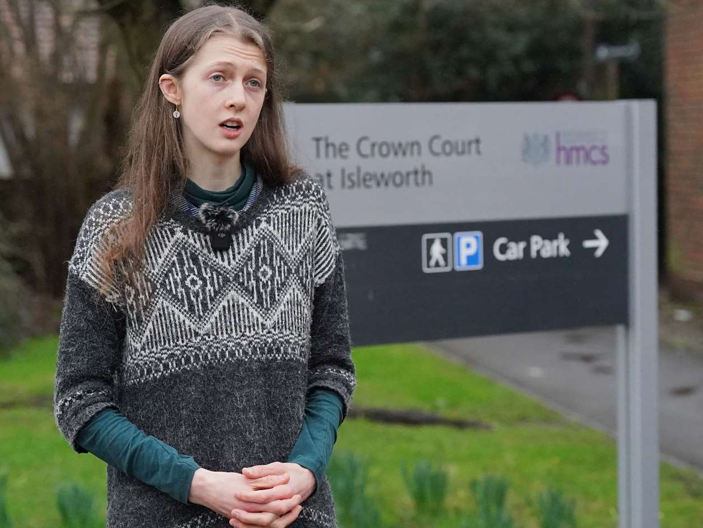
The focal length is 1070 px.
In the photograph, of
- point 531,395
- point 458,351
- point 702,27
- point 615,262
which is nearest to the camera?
point 615,262

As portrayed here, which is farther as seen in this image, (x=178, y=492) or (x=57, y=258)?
(x=57, y=258)

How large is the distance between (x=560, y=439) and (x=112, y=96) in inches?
272

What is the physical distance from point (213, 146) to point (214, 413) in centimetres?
49

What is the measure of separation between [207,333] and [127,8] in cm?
291

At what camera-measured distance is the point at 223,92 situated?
1.98 metres

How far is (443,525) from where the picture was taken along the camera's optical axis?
14.6 ft

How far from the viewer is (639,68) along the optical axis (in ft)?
50.9

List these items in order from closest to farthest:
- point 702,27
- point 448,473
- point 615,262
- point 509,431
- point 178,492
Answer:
point 178,492, point 615,262, point 448,473, point 509,431, point 702,27

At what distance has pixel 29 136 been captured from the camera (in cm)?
1162

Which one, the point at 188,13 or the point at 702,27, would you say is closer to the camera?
the point at 188,13

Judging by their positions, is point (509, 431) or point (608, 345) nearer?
point (509, 431)

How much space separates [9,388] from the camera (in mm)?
7851

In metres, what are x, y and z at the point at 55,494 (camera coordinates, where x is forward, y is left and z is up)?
(4.64, 1.28, -1.00)

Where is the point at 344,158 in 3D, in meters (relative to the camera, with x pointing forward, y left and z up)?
(3.46, 0.02, 0.34)

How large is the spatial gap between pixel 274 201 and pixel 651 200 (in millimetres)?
2198

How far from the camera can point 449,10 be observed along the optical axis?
587 inches

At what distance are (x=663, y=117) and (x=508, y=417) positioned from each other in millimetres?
8904

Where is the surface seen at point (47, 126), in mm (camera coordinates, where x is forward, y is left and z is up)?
(11314, 3215, 1448)

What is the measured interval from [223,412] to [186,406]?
7 cm

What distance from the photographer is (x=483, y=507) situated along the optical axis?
413 cm

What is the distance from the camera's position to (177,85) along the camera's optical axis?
6.62 ft

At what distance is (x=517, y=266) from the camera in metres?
3.67
